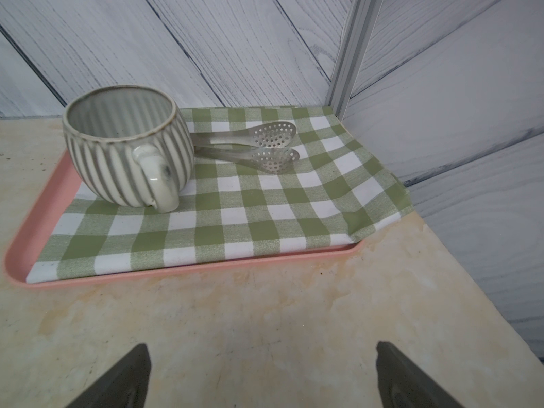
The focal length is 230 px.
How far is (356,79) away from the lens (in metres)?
0.410

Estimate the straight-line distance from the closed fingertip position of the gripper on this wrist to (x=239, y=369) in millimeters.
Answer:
81

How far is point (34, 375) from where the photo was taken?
5.30 inches

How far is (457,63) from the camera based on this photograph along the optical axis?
27.2 centimetres

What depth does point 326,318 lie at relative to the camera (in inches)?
7.18

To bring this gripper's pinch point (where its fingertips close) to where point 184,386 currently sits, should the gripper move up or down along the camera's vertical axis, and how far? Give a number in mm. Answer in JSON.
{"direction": "down", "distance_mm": 55}

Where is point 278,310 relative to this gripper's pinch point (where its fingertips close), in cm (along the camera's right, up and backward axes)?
(0.7, -2.6, -8.8)

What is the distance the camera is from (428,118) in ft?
1.002

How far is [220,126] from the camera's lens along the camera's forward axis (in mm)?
312

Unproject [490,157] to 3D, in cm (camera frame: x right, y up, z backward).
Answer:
(23.1, 4.5, -25.0)

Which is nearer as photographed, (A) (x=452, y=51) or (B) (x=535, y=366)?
(B) (x=535, y=366)

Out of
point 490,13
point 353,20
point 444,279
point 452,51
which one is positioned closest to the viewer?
point 444,279

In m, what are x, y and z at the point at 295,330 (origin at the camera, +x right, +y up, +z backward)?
(0.018, -0.091, -0.173)

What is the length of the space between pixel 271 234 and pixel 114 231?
5.31 inches

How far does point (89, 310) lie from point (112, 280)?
23mm

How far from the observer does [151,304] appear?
17.1 cm

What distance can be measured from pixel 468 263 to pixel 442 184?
0.093 m

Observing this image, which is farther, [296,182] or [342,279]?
[296,182]

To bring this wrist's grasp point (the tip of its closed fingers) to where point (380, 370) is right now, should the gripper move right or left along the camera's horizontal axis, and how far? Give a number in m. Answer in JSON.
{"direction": "right", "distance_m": 0.044}

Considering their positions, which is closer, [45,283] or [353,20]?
[45,283]

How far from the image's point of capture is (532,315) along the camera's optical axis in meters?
0.226

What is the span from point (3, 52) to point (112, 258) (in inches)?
13.00

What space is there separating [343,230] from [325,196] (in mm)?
48

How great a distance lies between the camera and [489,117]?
24.9 cm

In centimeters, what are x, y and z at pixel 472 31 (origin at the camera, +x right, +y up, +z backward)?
(21.2, 17.1, -25.7)

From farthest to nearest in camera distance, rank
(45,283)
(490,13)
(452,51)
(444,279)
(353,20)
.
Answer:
(353,20) → (452,51) → (490,13) → (444,279) → (45,283)

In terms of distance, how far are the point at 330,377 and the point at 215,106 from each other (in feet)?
1.249
